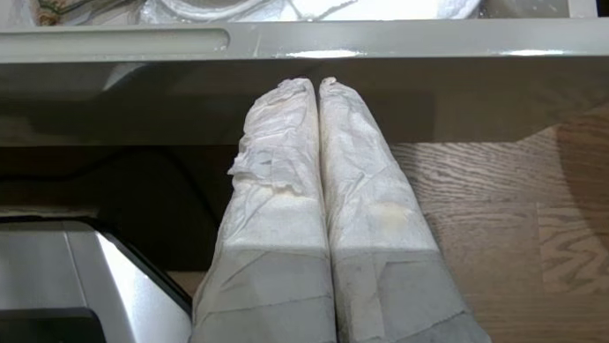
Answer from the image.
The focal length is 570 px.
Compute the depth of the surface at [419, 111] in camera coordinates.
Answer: 34.1 centimetres
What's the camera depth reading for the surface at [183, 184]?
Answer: 85.3 centimetres
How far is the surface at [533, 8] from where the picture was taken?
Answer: 36.0 centimetres
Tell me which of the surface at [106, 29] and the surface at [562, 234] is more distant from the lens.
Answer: The surface at [562, 234]
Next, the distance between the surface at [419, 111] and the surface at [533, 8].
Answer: 10.3 centimetres
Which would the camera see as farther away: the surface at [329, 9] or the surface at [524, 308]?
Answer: The surface at [524, 308]
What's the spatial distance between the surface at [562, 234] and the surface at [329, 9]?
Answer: 59.1 centimetres
